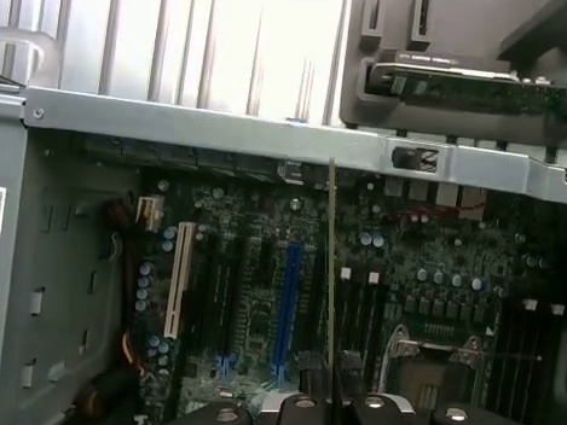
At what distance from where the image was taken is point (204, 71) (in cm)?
38.0

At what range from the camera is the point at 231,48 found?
1.242ft

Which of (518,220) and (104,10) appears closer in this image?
(518,220)

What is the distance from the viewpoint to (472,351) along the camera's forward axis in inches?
13.71

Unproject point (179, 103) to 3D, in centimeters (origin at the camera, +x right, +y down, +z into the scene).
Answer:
(-8.2, -8.6, 38.1)

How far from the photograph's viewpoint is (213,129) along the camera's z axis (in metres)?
0.211

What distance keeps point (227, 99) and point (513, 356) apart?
0.971ft

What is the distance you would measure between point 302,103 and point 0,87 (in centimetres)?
21.3

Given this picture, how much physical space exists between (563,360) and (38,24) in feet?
1.588

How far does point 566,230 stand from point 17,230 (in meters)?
0.359

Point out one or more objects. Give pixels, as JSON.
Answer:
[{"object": "ram", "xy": [333, 274]}]

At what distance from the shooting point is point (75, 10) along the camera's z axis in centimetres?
38.5

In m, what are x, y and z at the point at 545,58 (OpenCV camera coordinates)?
(0.200, -0.118, 0.353)

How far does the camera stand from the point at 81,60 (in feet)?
1.264

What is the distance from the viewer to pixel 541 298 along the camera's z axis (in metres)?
0.344

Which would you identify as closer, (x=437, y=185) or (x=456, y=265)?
(x=437, y=185)

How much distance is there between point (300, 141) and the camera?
20.8cm

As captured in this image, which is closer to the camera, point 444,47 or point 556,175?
point 556,175
